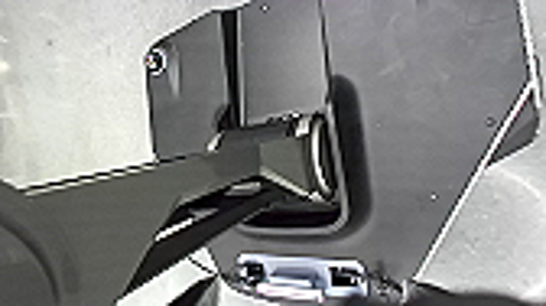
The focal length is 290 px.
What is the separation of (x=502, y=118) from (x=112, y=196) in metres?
0.40

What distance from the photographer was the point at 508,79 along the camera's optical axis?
1.086 feet

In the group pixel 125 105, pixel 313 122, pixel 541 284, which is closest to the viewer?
pixel 313 122

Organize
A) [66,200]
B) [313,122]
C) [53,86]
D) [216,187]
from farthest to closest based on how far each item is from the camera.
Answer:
1. [53,86]
2. [313,122]
3. [216,187]
4. [66,200]

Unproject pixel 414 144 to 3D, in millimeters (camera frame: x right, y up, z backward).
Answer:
(183, 10, -378)

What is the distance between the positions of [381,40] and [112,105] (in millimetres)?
1078

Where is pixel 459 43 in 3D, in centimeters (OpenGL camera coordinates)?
(22.7, 13.2, -35.5)

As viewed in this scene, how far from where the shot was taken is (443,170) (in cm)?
36.4

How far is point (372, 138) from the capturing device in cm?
40.0

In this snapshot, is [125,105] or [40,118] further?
[40,118]

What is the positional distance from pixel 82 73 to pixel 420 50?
1.29 m

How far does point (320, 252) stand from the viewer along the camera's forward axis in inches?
17.60

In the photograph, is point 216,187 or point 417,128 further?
point 417,128

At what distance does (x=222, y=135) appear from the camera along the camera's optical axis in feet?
1.48

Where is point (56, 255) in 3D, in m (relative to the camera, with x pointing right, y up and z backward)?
(-0.091, -0.044, -0.124)

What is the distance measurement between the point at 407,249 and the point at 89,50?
131.3cm

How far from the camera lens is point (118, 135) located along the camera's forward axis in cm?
114.8

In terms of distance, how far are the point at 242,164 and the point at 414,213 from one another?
251mm

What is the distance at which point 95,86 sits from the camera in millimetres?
1178

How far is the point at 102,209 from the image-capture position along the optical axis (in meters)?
0.15

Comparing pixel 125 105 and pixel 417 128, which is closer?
pixel 417 128

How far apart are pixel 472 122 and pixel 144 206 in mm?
366

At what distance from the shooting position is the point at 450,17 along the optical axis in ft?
1.18
